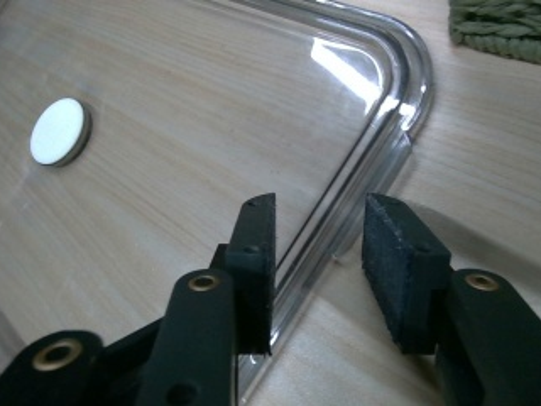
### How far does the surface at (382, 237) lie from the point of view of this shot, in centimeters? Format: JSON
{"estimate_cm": 8.1}

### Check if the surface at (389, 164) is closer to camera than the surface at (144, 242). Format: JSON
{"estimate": true}

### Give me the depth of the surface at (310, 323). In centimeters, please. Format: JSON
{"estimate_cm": 11.1}

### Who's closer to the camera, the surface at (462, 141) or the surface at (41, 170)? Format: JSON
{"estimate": "surface at (462, 141)"}

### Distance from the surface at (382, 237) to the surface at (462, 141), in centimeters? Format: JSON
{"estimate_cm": 4.9}

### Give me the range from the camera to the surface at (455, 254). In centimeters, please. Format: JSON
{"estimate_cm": 9.9}

